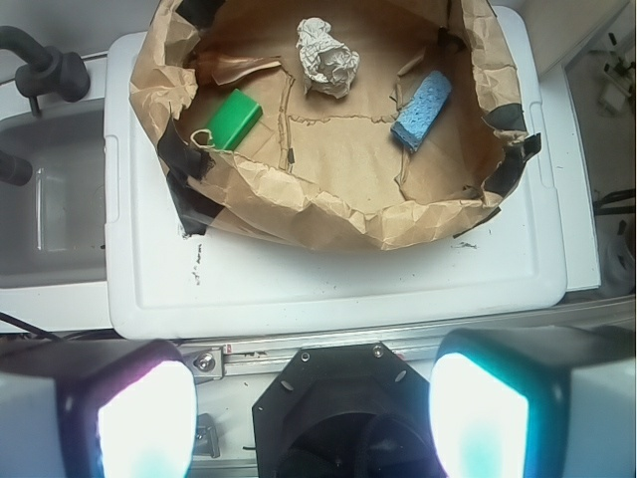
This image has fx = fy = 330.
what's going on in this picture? a robot gripper is looking down at an open brown paper bag with a few small things inside, sitting on a white plastic surface next to a grey sink.
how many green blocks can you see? there's just one green block.
depth from camera for the white lid at pixel column 329, row 284
I need it in mm. Format: JSON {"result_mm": 281}
What distance separates the paper basin at pixel column 329, row 214 from the camera (mm)? Format: JSON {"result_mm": 179}
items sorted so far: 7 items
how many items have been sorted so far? 7 items
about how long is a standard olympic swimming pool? an olympic pool is 50 metres long.
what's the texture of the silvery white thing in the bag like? crumpled and wrinkly
